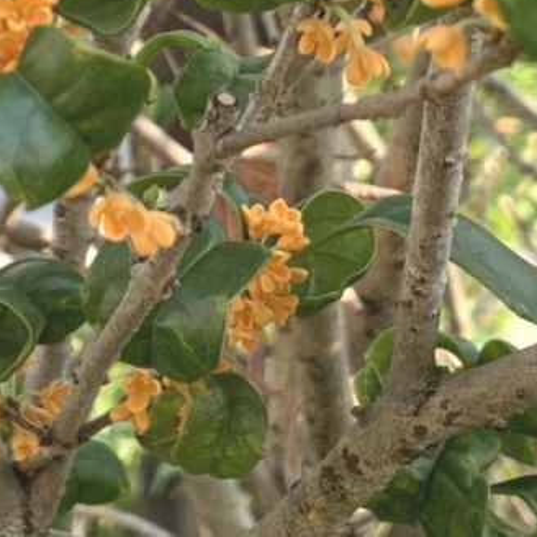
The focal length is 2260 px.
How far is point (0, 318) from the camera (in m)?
0.505
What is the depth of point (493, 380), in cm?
48.8
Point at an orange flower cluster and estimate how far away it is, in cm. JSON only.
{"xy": [270, 274], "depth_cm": 49.9}
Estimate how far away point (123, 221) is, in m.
0.418
